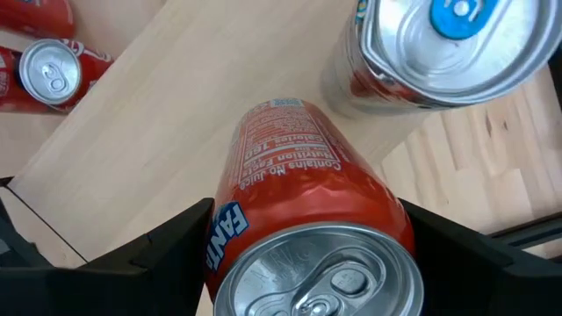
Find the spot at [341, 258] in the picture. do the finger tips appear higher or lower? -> Higher
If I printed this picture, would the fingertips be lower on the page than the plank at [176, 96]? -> Yes
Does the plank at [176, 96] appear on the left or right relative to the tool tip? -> Left
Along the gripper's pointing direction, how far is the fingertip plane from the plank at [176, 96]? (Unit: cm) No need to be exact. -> 12 cm
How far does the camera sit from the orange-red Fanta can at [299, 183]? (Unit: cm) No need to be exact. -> 7 cm
